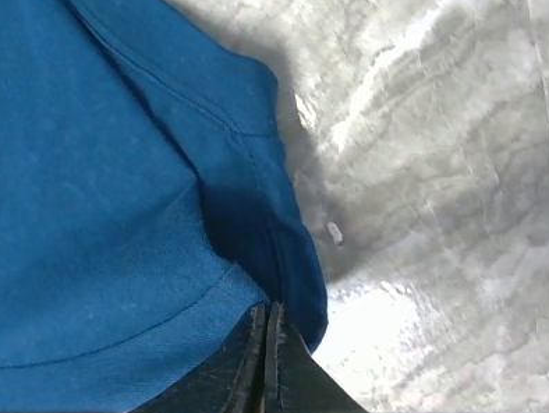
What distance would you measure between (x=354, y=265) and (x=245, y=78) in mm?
69

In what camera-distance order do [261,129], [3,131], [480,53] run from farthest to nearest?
[3,131], [261,129], [480,53]

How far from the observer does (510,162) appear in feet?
0.518

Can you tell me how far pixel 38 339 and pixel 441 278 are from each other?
6.49 inches

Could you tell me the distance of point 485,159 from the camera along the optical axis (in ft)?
0.525

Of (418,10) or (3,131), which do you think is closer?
(418,10)

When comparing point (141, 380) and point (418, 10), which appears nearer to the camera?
point (418, 10)

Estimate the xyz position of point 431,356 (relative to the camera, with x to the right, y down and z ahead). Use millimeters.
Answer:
(52, 50, 178)

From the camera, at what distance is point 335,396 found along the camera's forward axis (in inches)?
3.30

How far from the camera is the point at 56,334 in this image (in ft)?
0.733

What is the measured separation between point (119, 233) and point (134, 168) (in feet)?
0.085

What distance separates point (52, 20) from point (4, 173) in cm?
6.1

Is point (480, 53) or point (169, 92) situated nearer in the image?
point (480, 53)

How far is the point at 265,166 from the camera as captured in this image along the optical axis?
180 mm

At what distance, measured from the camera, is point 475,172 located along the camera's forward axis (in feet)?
0.530

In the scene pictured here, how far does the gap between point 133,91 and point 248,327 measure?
104 mm

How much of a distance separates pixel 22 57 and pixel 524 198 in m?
0.174

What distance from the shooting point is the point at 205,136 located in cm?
18.7

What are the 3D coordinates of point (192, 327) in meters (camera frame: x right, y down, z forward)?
(-0.031, 0.045, 0.203)

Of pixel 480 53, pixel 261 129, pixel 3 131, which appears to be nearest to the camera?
pixel 480 53

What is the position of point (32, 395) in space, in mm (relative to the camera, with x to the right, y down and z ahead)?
(-105, 82, 234)

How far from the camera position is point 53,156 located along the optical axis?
205mm

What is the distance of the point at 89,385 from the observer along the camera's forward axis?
0.224 meters
